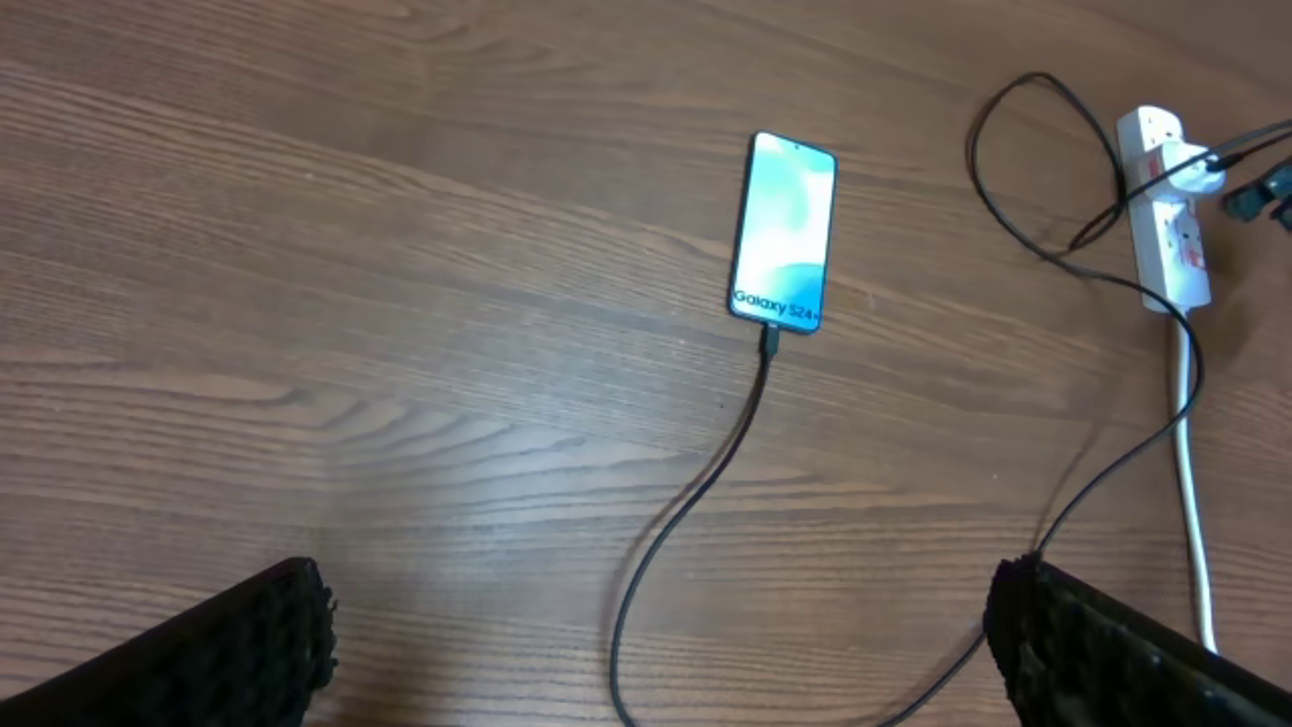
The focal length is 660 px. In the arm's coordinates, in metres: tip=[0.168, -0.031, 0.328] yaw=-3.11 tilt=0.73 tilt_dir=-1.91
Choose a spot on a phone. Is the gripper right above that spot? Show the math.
Phone: at (782, 241)
Where the gripper would land: (474, 526)
Gap right in the image ≈ 0.216 m
Gap up in the image ≈ 0.216 m
Image right, in the arm's axes = (cos(yaw), sin(yaw)) = (cos(-3.11), sin(-3.11)) = (-1.000, -0.032)
Image up, in the arm's axes = (-sin(yaw), cos(yaw)) = (0.032, -1.000)
Move = gap right · image right + gap up · image up = 0.216 · (-1.000, -0.032) + 0.216 · (0.032, -1.000) = (-0.209, -0.223) m
Goal = tip + move = (0.168, -0.031) + (-0.209, -0.223) = (-0.041, -0.254) m
Distance to move = √((-0.209)² + (-0.223)²) = 0.306 m
Lined up (within 0.02 m)? 0.306 ≥ 0.02, so no
